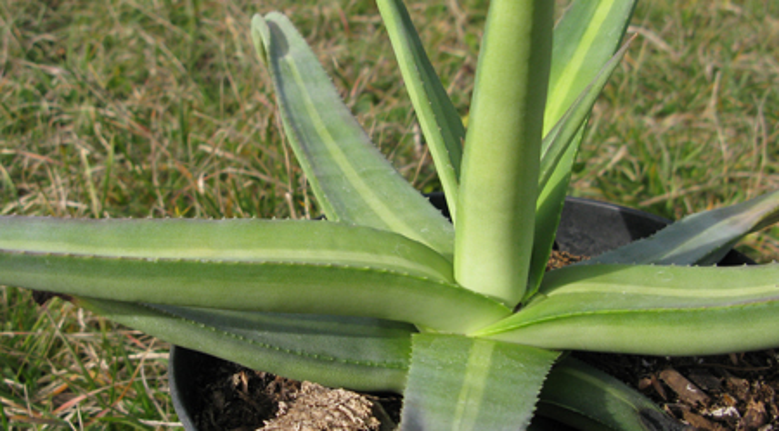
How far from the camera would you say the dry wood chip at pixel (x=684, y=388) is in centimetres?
41.4 cm

